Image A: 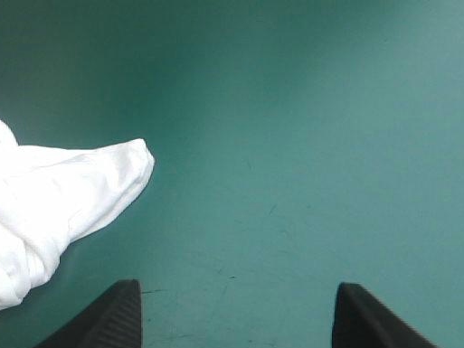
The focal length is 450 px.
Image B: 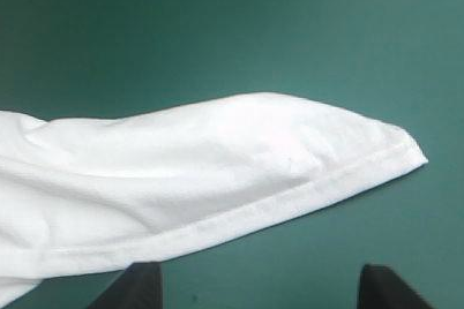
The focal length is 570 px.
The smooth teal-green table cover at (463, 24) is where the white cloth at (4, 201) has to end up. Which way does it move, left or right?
right
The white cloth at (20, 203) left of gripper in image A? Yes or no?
Yes
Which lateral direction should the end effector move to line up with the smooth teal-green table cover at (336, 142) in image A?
right
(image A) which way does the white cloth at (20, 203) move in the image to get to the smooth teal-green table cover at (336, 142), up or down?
up
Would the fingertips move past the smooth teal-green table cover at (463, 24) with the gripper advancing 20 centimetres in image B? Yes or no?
No
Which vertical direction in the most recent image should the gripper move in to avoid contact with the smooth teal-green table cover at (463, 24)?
down
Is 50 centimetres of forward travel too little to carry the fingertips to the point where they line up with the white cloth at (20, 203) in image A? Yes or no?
No
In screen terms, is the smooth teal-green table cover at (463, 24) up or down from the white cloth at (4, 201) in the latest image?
up
